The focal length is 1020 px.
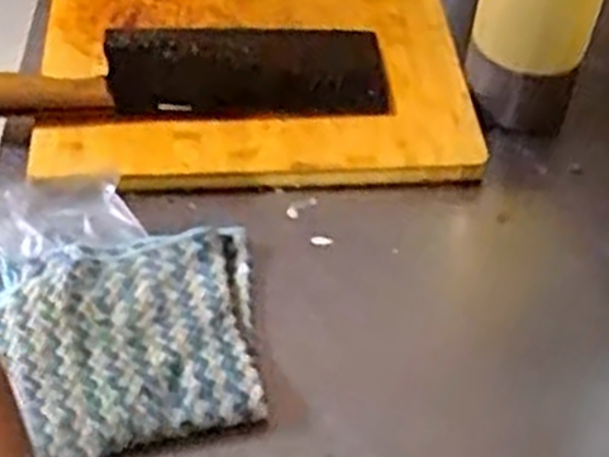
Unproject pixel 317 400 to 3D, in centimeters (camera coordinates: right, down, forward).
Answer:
(0.6, 9.8, 60.5)

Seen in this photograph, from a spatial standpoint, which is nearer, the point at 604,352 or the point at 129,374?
the point at 129,374

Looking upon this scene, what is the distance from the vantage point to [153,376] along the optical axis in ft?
1.920

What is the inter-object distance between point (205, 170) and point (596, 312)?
27.2cm

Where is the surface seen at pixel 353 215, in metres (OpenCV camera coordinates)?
(0.033, -0.010, 0.708)

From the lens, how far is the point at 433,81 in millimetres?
764

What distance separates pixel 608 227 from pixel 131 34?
1.205 ft

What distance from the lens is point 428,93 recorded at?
0.758m

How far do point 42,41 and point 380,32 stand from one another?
0.272m

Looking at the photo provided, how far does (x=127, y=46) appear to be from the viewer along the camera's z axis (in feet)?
2.439

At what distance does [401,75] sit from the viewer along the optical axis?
2.508 feet

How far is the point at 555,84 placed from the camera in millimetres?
716

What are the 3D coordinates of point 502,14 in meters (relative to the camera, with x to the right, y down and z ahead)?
(0.136, -0.148, 0.704)

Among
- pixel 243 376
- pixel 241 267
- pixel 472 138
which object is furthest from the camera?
pixel 472 138

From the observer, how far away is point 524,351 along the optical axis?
2.169ft

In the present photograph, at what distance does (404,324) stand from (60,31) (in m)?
0.364

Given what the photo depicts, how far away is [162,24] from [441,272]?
11.56 inches

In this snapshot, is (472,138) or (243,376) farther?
(472,138)

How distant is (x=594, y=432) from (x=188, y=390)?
0.235 m

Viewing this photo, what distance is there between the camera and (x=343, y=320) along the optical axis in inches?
25.71

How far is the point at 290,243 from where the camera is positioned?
68.8 cm

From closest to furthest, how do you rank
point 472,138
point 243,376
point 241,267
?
1. point 243,376
2. point 241,267
3. point 472,138

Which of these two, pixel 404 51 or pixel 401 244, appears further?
pixel 404 51
